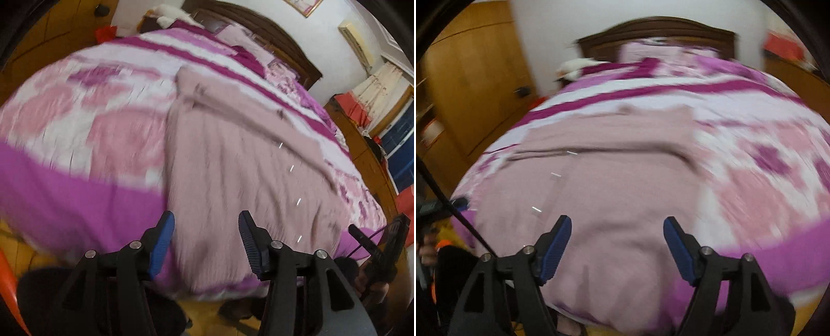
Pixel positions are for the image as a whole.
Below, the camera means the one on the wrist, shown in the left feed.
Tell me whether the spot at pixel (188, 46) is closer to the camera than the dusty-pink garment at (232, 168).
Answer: no
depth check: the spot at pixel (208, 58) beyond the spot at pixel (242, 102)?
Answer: yes
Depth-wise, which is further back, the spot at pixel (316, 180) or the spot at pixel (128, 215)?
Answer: spot at pixel (316, 180)
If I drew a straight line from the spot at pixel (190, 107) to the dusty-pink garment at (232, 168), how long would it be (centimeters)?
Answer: 12.4
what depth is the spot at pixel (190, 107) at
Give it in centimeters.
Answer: 24.5
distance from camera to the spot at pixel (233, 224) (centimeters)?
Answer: 16.4
